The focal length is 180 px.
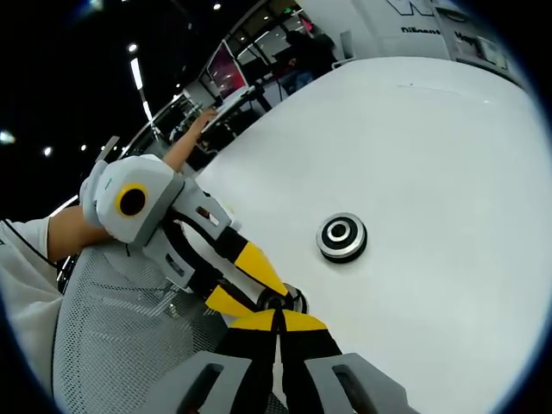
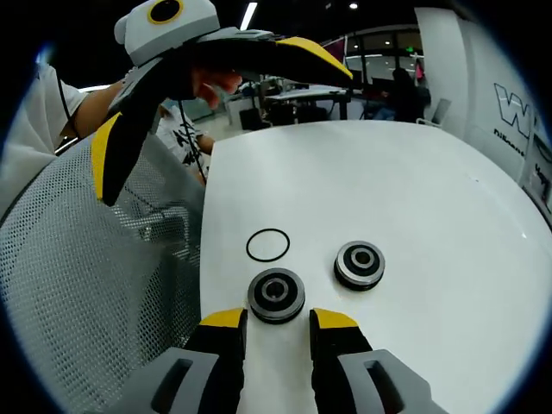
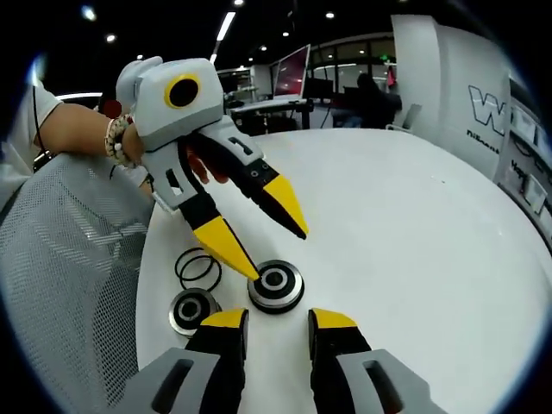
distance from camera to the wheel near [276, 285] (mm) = 123
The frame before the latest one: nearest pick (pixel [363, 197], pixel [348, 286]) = pixel [348, 286]
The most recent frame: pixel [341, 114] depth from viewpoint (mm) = 1615
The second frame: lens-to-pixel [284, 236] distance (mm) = 185
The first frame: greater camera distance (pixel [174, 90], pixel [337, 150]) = pixel [174, 90]
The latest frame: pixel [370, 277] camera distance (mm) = 143
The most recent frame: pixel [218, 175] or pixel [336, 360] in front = pixel [336, 360]
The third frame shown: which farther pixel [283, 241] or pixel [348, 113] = pixel [348, 113]
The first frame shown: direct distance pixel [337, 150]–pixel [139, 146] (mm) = 5029
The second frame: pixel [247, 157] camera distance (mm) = 354
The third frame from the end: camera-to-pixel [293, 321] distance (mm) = 86
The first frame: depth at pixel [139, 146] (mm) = 3328
